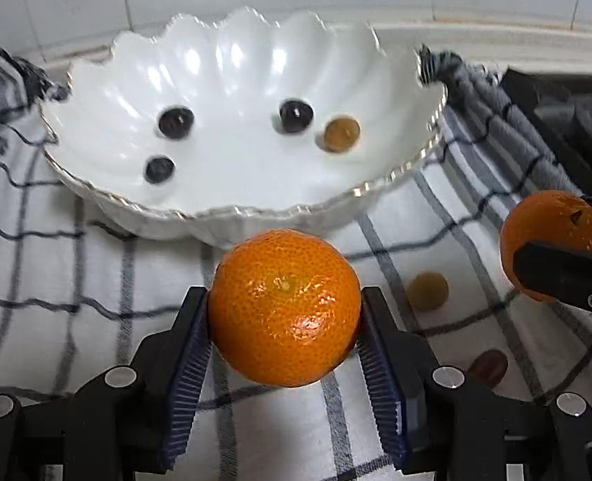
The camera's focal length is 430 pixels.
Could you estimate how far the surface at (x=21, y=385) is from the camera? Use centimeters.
19 cm

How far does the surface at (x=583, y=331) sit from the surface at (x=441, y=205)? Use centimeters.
13 cm

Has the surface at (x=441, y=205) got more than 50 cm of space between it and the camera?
no

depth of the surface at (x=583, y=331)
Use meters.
0.20 m

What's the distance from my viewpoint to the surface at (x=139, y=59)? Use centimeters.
33 cm

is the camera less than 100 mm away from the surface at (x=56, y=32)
no

